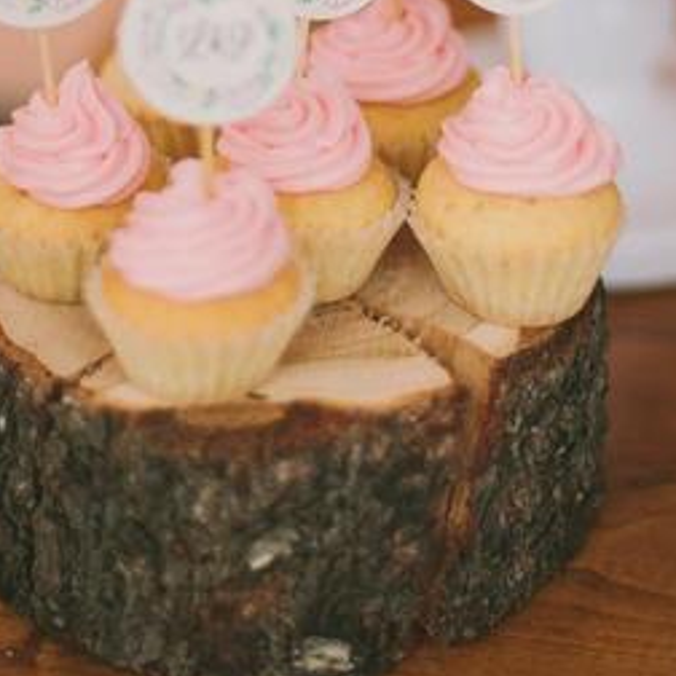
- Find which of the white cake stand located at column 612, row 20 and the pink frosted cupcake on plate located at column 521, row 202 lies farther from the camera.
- My answer is the white cake stand.
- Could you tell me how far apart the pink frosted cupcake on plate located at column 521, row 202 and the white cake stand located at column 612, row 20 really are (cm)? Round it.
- Straight line: 18 centimetres.
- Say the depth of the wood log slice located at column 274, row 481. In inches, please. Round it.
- Looks like 24 inches.
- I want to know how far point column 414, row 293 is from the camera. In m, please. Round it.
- Around 0.64 metres.
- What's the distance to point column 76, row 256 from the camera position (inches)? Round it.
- 25 inches or so.
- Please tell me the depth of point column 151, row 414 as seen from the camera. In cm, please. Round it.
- 60 centimetres.
